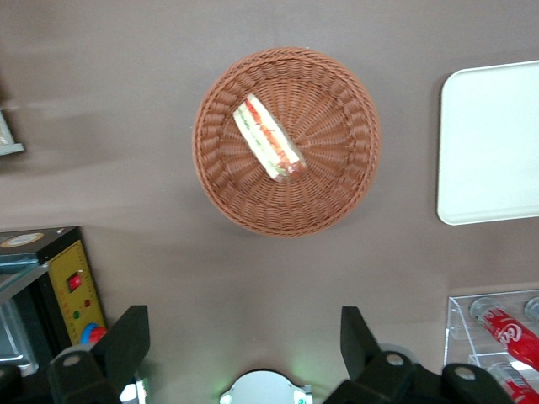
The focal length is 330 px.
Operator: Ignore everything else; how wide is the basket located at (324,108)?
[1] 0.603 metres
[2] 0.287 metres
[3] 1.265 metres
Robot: 2
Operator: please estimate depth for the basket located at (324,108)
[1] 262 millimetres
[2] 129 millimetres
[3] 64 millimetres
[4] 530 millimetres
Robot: 4
